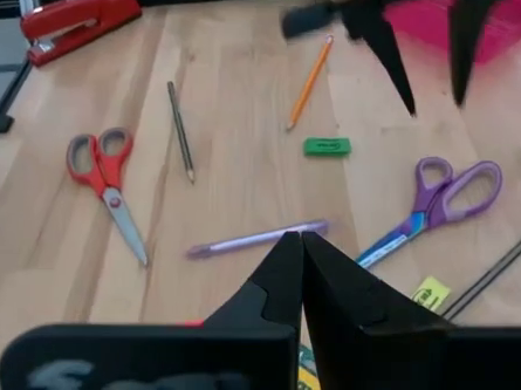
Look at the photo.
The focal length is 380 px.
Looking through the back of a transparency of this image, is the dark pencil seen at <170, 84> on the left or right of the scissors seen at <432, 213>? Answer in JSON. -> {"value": "right"}
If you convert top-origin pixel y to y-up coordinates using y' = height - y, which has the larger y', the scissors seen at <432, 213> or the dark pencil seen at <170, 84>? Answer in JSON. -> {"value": "the dark pencil"}
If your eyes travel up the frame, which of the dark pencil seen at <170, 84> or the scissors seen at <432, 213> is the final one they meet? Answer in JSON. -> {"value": "the dark pencil"}
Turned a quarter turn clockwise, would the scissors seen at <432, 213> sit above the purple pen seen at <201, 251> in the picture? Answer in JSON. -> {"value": "no"}
